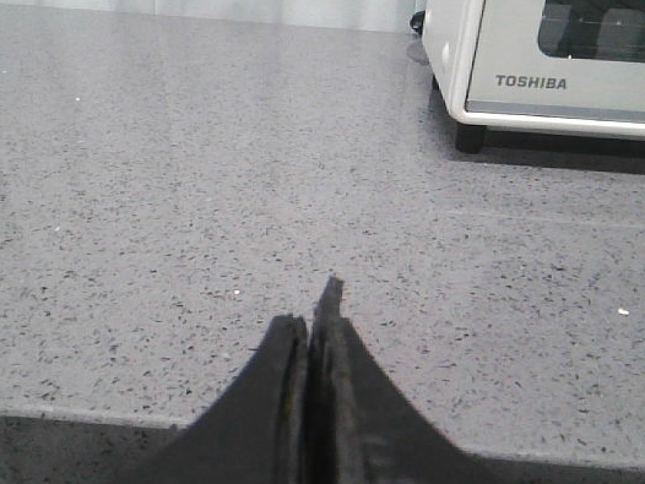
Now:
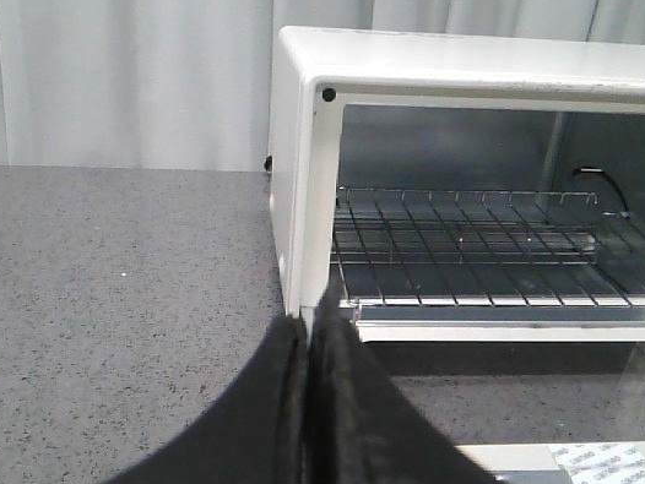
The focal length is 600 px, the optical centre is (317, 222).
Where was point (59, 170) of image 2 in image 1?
[202, 23]
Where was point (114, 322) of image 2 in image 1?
[260, 122]
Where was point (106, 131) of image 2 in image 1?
out of view
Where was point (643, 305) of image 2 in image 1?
out of view
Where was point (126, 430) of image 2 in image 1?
[276, 193]
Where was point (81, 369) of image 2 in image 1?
[229, 149]
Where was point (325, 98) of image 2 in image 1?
out of view
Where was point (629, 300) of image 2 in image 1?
out of view
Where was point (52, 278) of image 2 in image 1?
[198, 89]
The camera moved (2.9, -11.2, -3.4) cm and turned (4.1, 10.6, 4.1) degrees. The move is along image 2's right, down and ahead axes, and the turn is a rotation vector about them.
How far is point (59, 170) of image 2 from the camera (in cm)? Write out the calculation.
Match in image 1: (202, 23)
Lens distortion: small
With the camera's turn undone = (202, 23) rotated by (-4.1, -10.6, -4.1) degrees = (72, 73)
Disparity in y = 73 - 170 = -97 px
Pixels from centre = 73 - 222 = -149 px
Depth = (focal length * move down - pixels from centre * move ahead) / disparity = (600 * (-11.2) - (-149) * (-3.4)) / (-97) = (-6720 - 506.6) / (-97) = -7226.6 / (-97) = 74.5 cm
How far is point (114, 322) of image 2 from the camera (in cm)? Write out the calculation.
Match in image 1: (260, 122)
Lens distortion: small
With the camera's turn undone = (260, 122) rotated by (-4.1, -10.6, -4.1) degrees = (140, 171)
Disparity in y = 171 - 322 = -151 px
Pixels from centre = 171 - 222 = -51 px
Depth = (focal length * move down - pixels from centre * move ahead) / disparity = (600 * (-11.2) - (-51) * (-3.4)) / (-151) = (-6720 - 173.4) / (-151) = -6893.4 / (-151) = 45.7 cm
